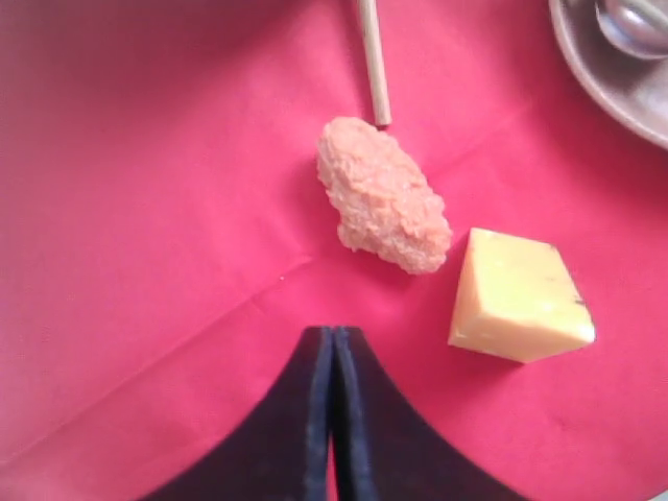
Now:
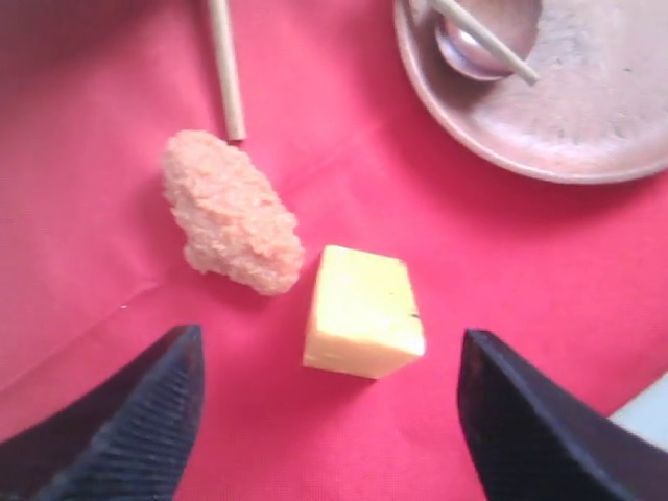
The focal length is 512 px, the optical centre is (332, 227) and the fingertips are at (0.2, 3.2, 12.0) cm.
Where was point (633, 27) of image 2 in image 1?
out of view
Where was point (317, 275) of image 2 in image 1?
[466, 256]
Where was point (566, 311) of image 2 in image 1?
out of view
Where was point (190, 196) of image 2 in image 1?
[345, 179]
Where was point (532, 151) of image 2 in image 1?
out of view
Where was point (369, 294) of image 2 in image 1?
[527, 279]
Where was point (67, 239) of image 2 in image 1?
[230, 215]
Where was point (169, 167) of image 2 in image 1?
[325, 152]
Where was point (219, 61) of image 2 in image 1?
[367, 49]
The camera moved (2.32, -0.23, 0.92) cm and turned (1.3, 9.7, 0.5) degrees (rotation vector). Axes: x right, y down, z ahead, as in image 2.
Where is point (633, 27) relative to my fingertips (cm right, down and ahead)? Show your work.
Match in image 1: out of view, so can't triangulate
Depth by eye ≈ 20.1 cm
Right of the camera ≈ 11.7 cm
Down from the camera ≈ -7.7 cm
From the fingertips = (right, down, depth) − fingertips = (11.7, -7.7, 20.1) − (0.2, 3.2, 12.0) = (11.5, -10.9, 8.1) cm
Is that point where the fingertips would close? no
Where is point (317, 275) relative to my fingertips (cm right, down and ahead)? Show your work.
Match in image 1: (466, 256)
Lens distortion: small
Corrected for the turn = (466, 256) rotated by (-1.3, -9.7, -0.5) degrees = (377, 266)
Shift in x = 377 − 317 = 60 px
Pixels from centre = 377 − 332 = 45 px
Depth = (focal length × move right − pixels from centre × move ahead) ÷ shift = (512 × 2.32 − 45 × 0.92) ÷ 60 = (1187.84 − 41.4) ÷ 60 = 1146.44 ÷ 60 = 19.1 cm
Right of the camera = (x − centre x) × depth ÷ focal length = (317 − 332) × 19.1 ÷ 512 = -0.6 cm
Down from the camera = (y − centre y) × depth ÷ focal length = (275 − 227) × 19.1 ÷ 512 = 1.8 cm
From the fingertips = (right, down, depth) − fingertips = (-0.6, 1.8, 19.1) − (0.2, 3.2, 12.0) = (-0.8, -1.4, 7.1) cm
Is that point where the fingertips would close? no
